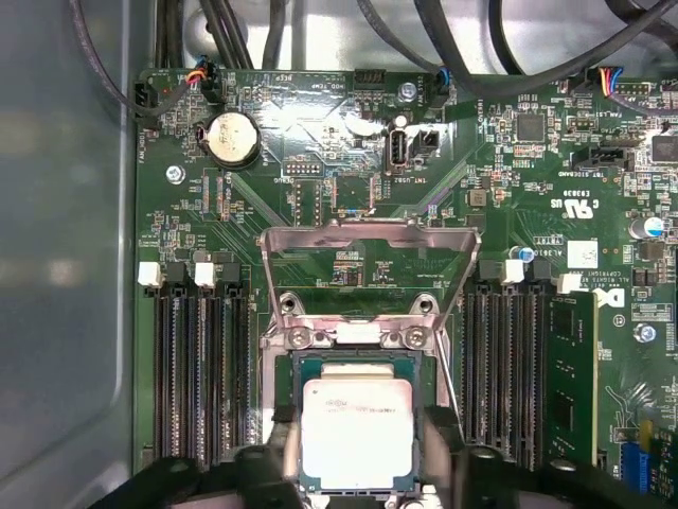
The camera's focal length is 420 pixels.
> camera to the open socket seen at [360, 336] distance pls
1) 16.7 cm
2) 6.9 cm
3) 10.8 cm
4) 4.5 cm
1)
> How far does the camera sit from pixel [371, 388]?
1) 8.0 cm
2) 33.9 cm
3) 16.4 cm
3)
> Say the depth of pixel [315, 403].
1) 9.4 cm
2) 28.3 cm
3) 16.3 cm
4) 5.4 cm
3)
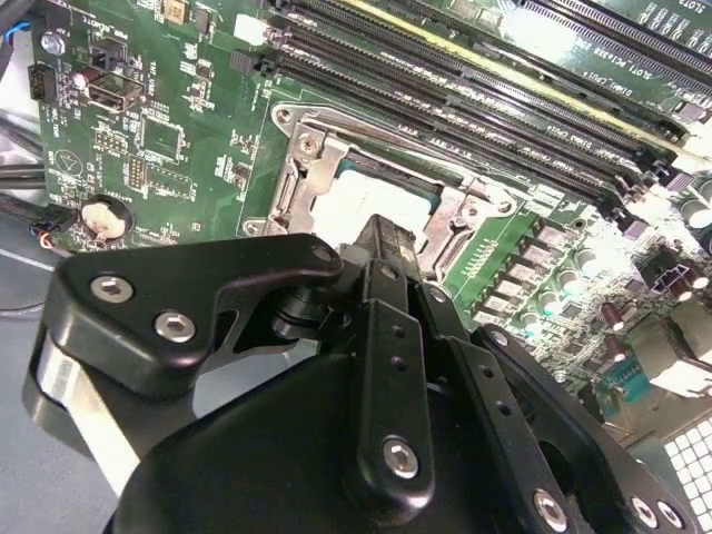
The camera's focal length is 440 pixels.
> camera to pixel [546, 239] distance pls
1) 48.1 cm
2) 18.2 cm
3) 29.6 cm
2)
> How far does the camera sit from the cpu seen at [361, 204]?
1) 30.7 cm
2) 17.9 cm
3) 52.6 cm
2)
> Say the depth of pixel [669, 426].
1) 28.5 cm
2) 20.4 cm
2)
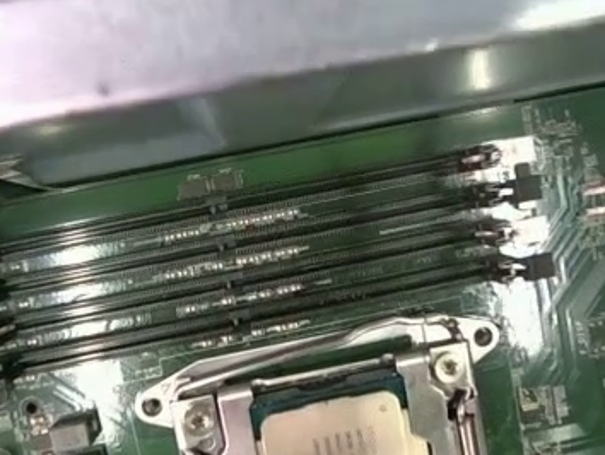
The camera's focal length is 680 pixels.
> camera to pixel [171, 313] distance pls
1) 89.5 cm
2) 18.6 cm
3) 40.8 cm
2)
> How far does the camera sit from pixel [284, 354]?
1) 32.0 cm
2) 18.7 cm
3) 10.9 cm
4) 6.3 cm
2)
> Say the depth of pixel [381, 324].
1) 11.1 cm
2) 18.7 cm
2)
